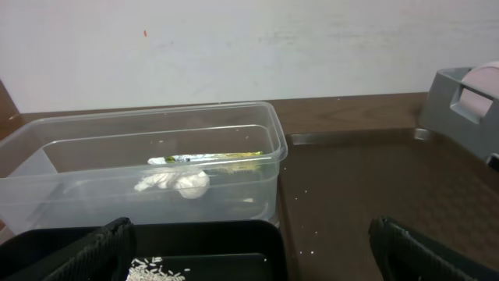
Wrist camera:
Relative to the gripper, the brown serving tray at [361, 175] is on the right.
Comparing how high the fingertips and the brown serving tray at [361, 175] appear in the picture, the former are lower.
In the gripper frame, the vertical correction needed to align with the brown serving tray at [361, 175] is 13.4 cm down.
